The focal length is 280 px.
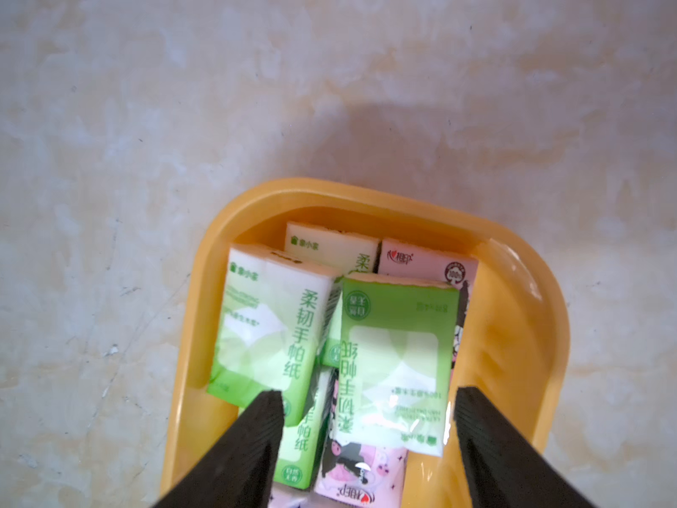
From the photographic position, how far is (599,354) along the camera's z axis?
0.165 m

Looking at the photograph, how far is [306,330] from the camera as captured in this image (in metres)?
0.131

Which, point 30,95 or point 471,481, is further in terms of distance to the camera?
point 30,95

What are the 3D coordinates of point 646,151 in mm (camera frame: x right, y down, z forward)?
(182, -56, 152)

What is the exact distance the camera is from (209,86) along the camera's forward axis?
19.7 centimetres

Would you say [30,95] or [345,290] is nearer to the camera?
[345,290]

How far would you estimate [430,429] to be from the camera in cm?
12.6

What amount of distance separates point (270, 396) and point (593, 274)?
7.62 inches

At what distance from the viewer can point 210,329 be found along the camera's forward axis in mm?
143

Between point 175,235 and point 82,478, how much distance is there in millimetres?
197

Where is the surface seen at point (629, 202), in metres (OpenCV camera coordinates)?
(0.174, -0.029, 0.155)

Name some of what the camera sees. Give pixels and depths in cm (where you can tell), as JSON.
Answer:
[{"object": "storage box", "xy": [352, 189]}, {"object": "top green packet", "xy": [395, 351], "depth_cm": 12.6}, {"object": "pink packet", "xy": [422, 259], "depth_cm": 14.9}]

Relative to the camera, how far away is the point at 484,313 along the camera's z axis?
165mm

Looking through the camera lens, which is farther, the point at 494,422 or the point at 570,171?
the point at 570,171

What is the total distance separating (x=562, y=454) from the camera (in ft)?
0.573

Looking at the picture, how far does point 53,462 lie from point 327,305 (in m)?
0.277

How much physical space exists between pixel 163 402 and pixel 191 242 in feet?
0.372

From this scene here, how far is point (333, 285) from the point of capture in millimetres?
132
